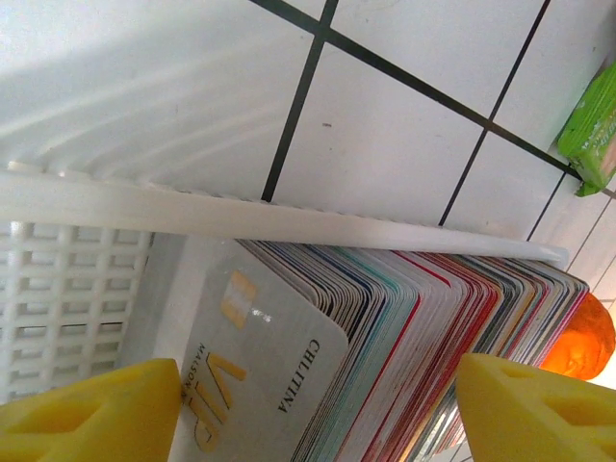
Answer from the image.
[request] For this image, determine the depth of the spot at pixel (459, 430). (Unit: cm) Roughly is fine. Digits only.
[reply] 16
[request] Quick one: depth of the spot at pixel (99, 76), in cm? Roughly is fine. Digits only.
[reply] 9
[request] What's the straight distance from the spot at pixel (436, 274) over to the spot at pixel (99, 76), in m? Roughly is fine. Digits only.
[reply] 0.10
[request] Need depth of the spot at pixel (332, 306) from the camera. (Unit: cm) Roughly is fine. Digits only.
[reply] 8
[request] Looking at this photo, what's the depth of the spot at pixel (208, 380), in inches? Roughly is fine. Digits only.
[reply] 3
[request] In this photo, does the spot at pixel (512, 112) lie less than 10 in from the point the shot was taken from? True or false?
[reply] True.
